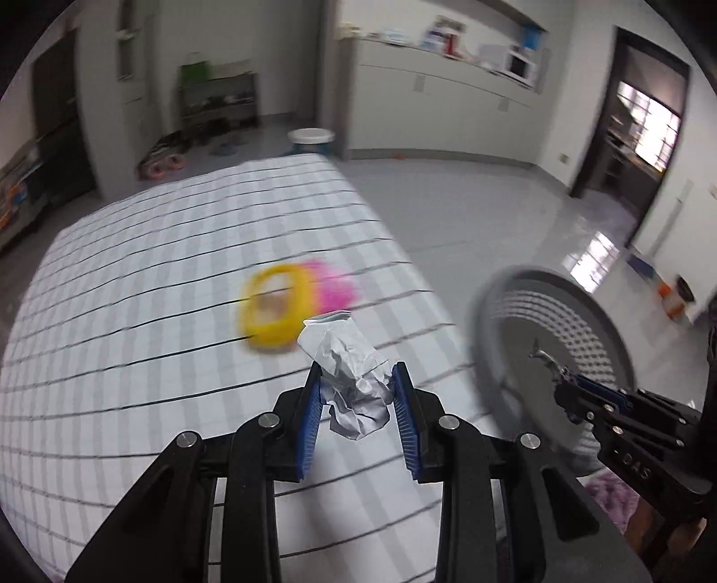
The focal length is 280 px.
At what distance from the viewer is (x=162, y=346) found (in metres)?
0.216

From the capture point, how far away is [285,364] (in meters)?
0.222

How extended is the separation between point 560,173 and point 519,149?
0.522 m

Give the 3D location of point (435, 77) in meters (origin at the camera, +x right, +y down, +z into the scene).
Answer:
(0.482, -1.401, 1.261)

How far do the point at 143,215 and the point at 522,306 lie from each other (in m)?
0.638

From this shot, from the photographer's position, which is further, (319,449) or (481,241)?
(481,241)

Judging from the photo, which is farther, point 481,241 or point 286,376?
point 481,241

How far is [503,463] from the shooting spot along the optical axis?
0.199 feet

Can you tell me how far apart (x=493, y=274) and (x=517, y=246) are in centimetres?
32.2

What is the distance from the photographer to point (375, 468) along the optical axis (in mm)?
171

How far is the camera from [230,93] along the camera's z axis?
1.905 m

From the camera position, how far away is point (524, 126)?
1.730 metres

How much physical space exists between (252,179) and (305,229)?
20.2 cm

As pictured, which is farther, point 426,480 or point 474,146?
point 474,146

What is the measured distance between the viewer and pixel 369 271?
30.1 cm

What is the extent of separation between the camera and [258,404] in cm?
19.6

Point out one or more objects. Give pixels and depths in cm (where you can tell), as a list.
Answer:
- doorway (637, 130)
- bench (135, 359): 20.1 cm
- paper ball (352, 372): 10.8 cm

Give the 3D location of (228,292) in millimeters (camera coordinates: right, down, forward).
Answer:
(-137, -9, 268)
